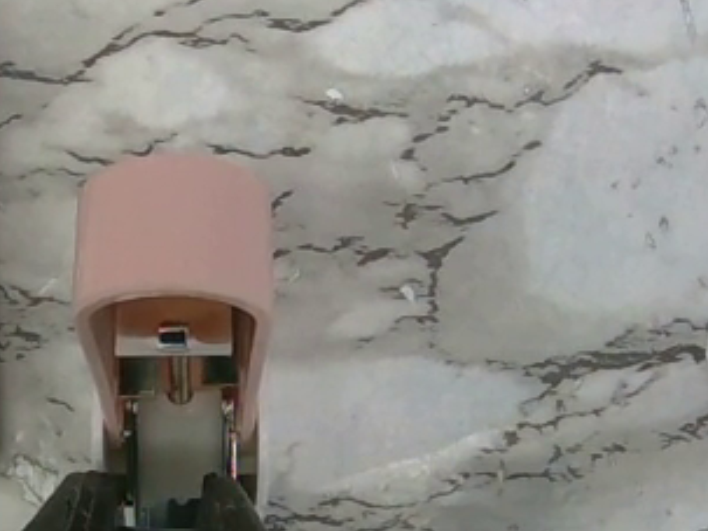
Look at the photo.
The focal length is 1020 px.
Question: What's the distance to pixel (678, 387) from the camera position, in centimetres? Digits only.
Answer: 18.6

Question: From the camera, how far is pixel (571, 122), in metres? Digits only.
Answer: 0.177

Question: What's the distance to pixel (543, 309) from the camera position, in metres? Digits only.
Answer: 0.181

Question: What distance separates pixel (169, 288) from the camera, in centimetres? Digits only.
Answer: 10.1

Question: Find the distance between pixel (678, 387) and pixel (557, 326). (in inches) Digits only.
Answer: 1.0

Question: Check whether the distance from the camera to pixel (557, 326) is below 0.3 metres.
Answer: Yes.

